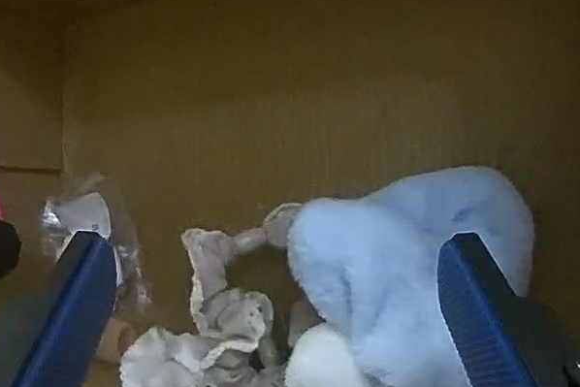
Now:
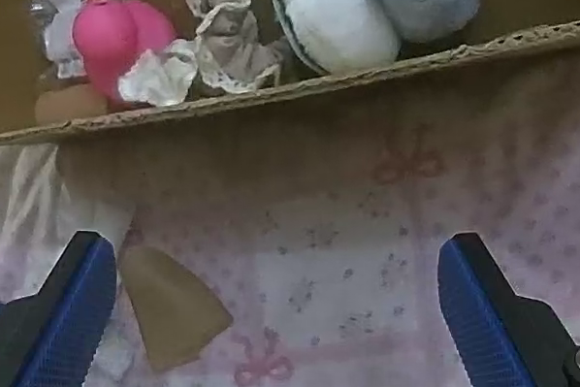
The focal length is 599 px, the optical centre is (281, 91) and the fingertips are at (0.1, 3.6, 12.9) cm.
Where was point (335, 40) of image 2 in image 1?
out of view
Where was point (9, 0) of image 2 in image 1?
[18, 213]
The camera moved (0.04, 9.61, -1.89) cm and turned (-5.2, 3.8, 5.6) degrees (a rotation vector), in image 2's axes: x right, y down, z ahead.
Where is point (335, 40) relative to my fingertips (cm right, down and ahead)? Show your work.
In image 1: out of view, so can't triangulate
Depth ≈ 16.6 cm
Right of the camera = (x - centre x) · depth / focal length = (335 - 281) · 16.6 / 599 = 1.5 cm
Down from the camera = (y - centre y) · depth / focal length = (40 - 91) · 16.6 / 599 = -1.4 cm
From the fingertips = (right, down, depth) - fingertips = (1.5, -1.4, 16.6) - (0.1, 3.6, 12.9) = (1.4, -5.0, 3.7) cm
Would the fingertips close on that exact spot? no
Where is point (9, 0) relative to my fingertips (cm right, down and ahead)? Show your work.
In image 1: (18, 213)
Lens distortion: too large to triangulate
Depth ≈ 28.6 cm
Right of the camera ≈ -14.2 cm
Down from the camera ≈ -4.8 cm
From the fingertips = (right, down, depth) - fingertips = (-14.2, -4.8, 28.6) - (0.1, 3.6, 12.9) = (-14.3, -8.4, 15.7) cm
Would the fingertips close on that exact spot? no
